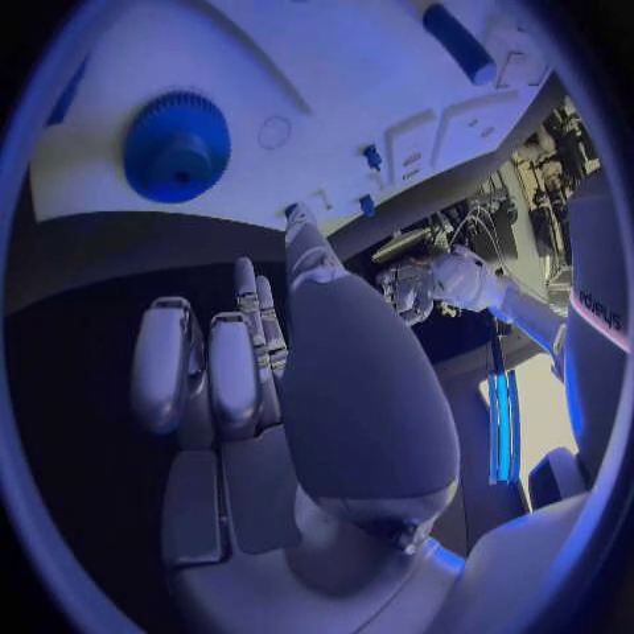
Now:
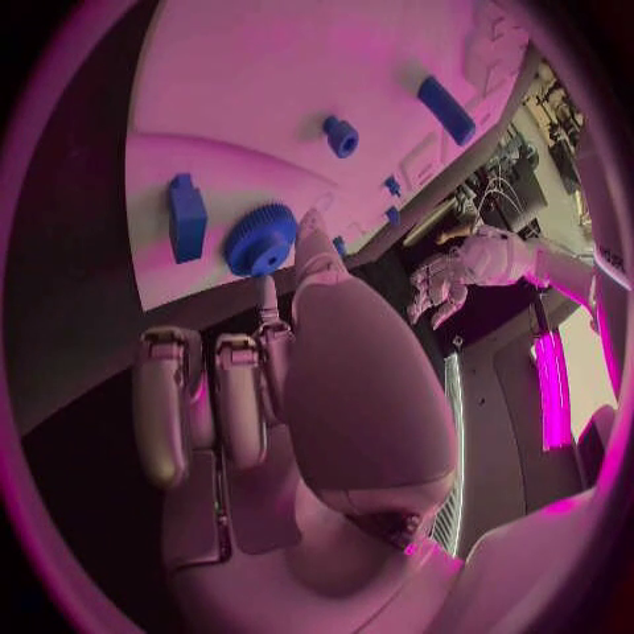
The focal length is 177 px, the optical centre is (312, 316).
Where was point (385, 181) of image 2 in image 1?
[364, 147]
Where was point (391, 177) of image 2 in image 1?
[373, 146]
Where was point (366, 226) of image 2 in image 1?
[334, 204]
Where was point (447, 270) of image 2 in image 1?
[415, 278]
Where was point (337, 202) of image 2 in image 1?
[299, 144]
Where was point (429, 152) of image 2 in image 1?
[423, 136]
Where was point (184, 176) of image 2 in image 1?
out of view
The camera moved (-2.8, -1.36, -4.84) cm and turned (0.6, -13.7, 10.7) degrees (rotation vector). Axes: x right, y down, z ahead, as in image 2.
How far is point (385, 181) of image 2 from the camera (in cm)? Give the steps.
Same point in image 1: (364, 147)
Lens distortion: too large to triangulate
Estimated depth: about 17.9 cm
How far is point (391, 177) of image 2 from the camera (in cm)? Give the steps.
Same point in image 1: (373, 146)
Lens distortion: too large to triangulate
Estimated depth: about 17.5 cm
